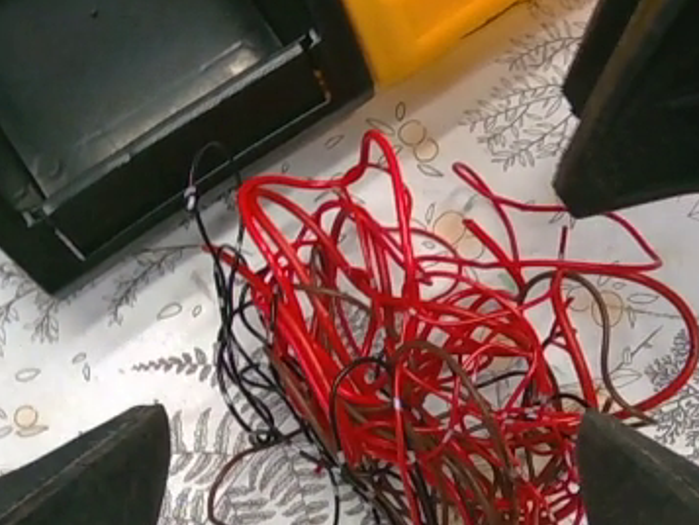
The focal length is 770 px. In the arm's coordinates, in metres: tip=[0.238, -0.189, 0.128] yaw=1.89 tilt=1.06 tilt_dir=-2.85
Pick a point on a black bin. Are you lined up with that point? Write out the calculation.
Black bin: at (53, 26)
Going straight down, the gripper lands at: (365, 441)
Error right in the image ≈ -0.112 m
Error up in the image ≈ 0.146 m
Image right, in the arm's axes = (cos(yaw), sin(yaw)) = (cos(1.89), sin(1.89)) = (-0.314, 0.949)
Image up, in the arm's axes = (-sin(yaw), cos(yaw)) = (-0.949, -0.314)
Move = error right × image right + error up × image up = -0.112 × (-0.314, 0.949) + 0.146 × (-0.949, -0.314) = (-0.103, -0.152) m
Goal = tip + move = (0.238, -0.189) + (-0.103, -0.152) = (0.135, -0.341) m
Distance to move = √((-0.103)² + (-0.152)²) = 0.184 m
Lined up (within 0.02 m)? 0.184 ≥ 0.02, so no
